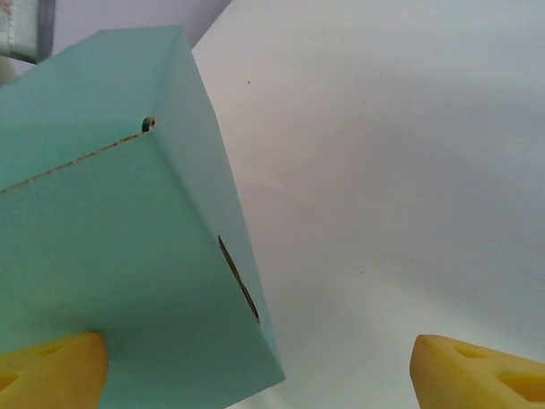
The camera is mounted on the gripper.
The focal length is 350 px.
What lateral offset do the fingertips have to make up to be aligned with the paper box at (x=106, y=244)? Answer in a sentence. -> The left/right displacement of the paper box at (x=106, y=244) relative to the tool tip is 3.5 centimeters to the left.
How far is the paper box at (x=106, y=244) from where the picture was taken? Answer in a sentence. -> The paper box at (x=106, y=244) sits 7.9 centimeters from the camera.
Should the gripper go up or down in the onboard camera view so it's aimed squarely at the paper box at (x=106, y=244)? Answer in a sentence. -> In this camera frame, the fingers aim at the paper box at (x=106, y=244) once they move up.
